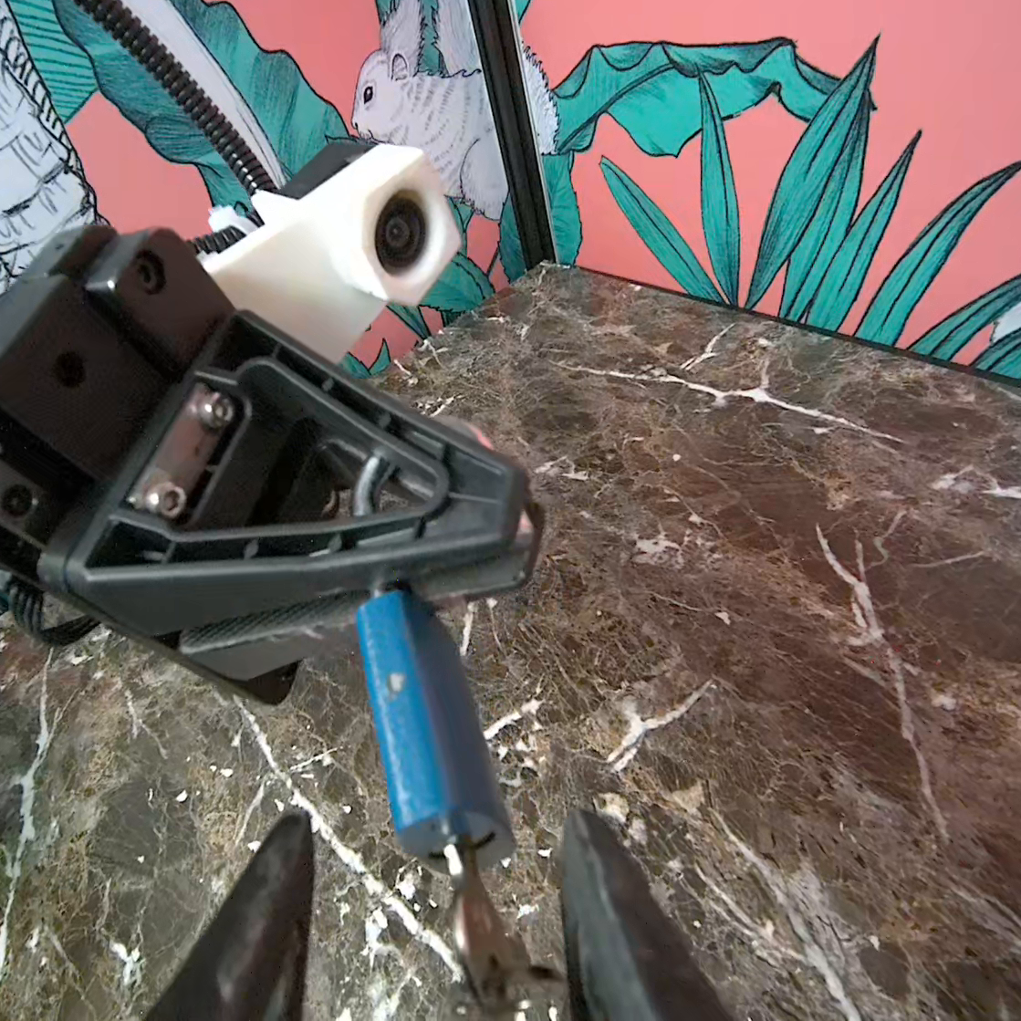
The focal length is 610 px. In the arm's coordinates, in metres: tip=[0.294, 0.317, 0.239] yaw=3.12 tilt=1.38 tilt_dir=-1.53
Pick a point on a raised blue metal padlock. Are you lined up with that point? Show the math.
Raised blue metal padlock: at (430, 732)
Where the gripper would land if lowered straight down: (423, 844)
Error right in the picture ≈ 0.006 m
Error up in the picture ≈ 0.007 m
Picture right, in the arm's axes = (cos(yaw), sin(yaw)) = (cos(3.12), sin(3.12)) = (-1.000, 0.022)
Picture up, in the arm's axes = (-sin(yaw), cos(yaw)) = (-0.022, -1.000)
Move = error right · picture right + error up · picture up = 0.006 · (-1.000, 0.022) + 0.007 · (-0.022, -1.000) = (-0.006, -0.007) m
Goal = tip + move = (0.294, 0.317) + (-0.006, -0.007) = (0.288, 0.310) m
Distance to move = √((-0.006)² + (-0.007)²) = 0.009 m
Lined up (within 0.02 m)? 0.009 < 0.02, so yes
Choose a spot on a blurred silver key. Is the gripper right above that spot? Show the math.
Blurred silver key: at (477, 922)
Where the gripper would land if lowered straight down: (423, 844)
Error right in the picture ≈ 0.008 m
Error up in the picture ≈ -0.012 m
Picture right, in the arm's axes = (cos(yaw), sin(yaw)) = (cos(3.12), sin(3.12)) = (-1.000, 0.022)
Picture up, in the arm's axes = (-sin(yaw), cos(yaw)) = (-0.022, -1.000)
Move = error right · picture right + error up · picture up = 0.008 · (-1.000, 0.022) + (-0.012) · (-0.022, -1.000) = (-0.008, 0.012) m
Goal = tip + move = (0.294, 0.317) + (-0.008, 0.012) = (0.286, 0.329) m
Distance to move = √((-0.008)² + 0.012²) = 0.014 m
Lined up (within 0.02 m)? 0.014 < 0.02, so yes
